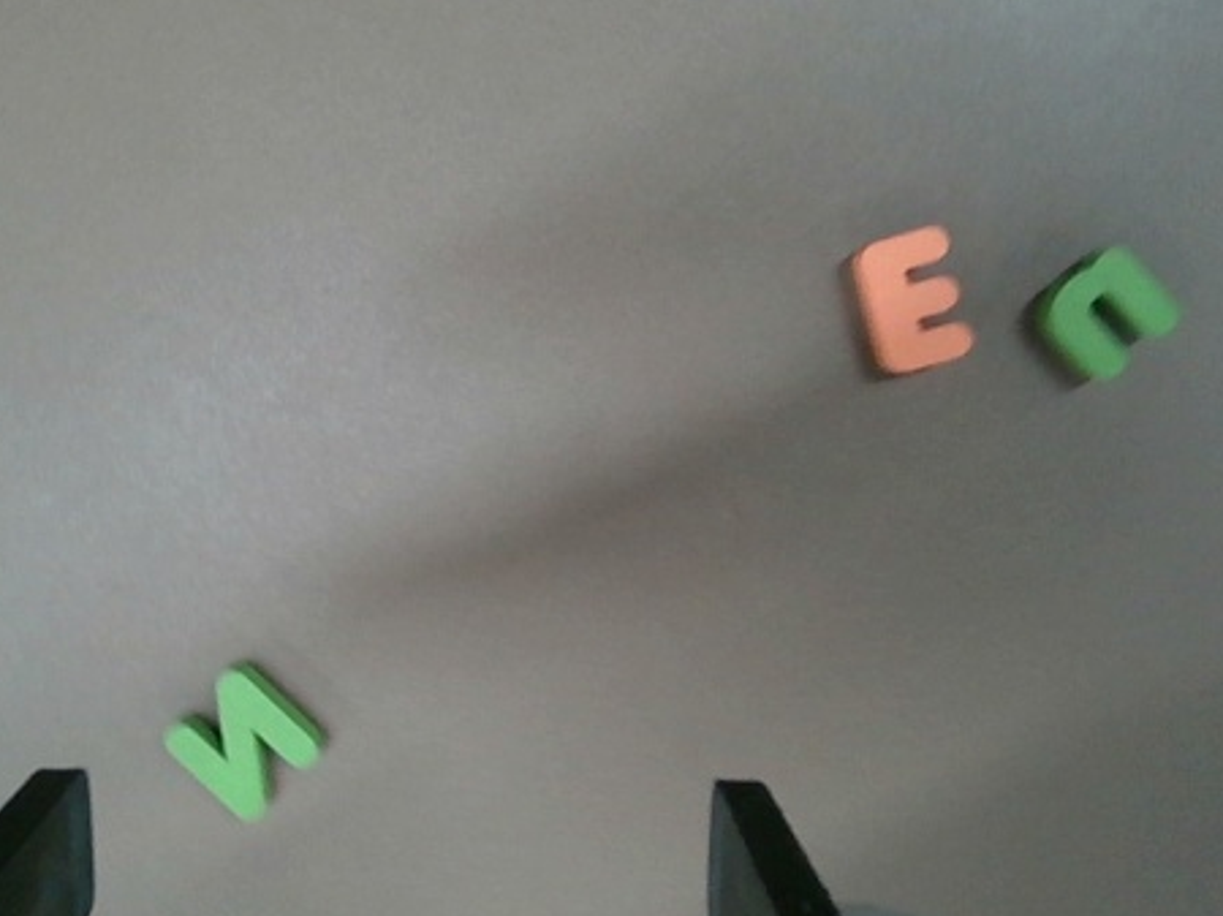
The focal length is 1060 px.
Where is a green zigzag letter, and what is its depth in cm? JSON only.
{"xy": [256, 713], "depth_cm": 26.9}
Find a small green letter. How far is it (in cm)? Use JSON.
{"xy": [1107, 305], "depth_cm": 24.7}
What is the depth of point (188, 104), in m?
0.261
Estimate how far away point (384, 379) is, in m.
0.265
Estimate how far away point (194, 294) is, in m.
0.265
